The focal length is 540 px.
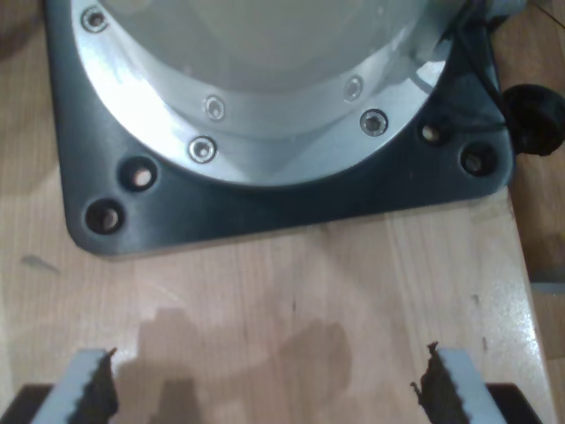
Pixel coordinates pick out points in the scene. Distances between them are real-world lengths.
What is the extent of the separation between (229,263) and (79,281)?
4.9 centimetres

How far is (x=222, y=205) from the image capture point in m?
0.17

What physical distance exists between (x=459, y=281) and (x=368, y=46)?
0.09 metres

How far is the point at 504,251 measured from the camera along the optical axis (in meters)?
0.18

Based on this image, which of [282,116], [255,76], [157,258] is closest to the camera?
[255,76]

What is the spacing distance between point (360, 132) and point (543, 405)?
0.10 meters

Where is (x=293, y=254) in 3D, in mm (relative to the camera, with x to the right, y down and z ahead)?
(3, 13, 178)

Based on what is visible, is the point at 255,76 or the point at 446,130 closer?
the point at 255,76

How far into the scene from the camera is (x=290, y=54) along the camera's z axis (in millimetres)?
122

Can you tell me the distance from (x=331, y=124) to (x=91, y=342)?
0.336 feet

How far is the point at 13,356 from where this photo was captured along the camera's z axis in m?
0.17

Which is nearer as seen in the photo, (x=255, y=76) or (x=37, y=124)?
(x=255, y=76)

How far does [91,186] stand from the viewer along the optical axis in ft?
0.57

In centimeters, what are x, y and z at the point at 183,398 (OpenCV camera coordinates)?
(-3.2, 5.8, 17.2)

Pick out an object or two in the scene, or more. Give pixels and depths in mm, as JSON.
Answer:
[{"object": "wooden table", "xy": [291, 301], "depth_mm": 176}, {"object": "dark plate", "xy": [282, 203], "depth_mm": 174}]

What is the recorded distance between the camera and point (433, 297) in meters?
0.18

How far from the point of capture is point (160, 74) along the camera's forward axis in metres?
0.15

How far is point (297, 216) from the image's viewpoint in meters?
0.17
